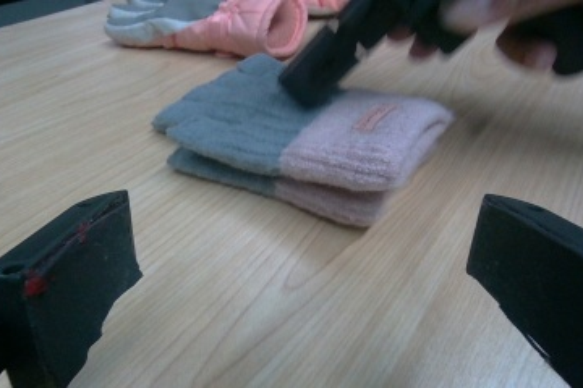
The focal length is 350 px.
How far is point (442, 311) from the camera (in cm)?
13.1
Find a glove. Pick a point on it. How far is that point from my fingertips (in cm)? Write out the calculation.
Where the fingertips would meet: pixel (298, 217), depth ≈ 11.4 cm
Glove: pixel (242, 28), depth ≈ 27.8 cm
Ahead = object depth − fingertip depth = 27.8 − 11.4 = 16.4 cm
Right of the fingertips ≈ -3.1 cm
Down from the fingertips ≈ -14.0 cm
Distance = √(ahead² + right² + down²) = √(16.4² + (-3.1)² + (-14.0)²) = 21.8 cm
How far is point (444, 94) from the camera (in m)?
0.252
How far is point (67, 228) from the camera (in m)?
0.069
